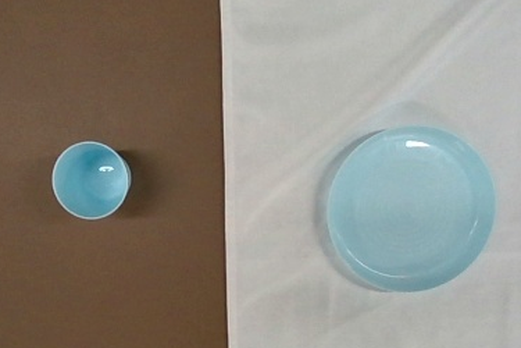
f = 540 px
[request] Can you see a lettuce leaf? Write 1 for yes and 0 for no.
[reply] 0
[request] is there a blue cup here
Write 1 for yes and 0 for no.
[reply] 1
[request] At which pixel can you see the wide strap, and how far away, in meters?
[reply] I can't see the wide strap here.
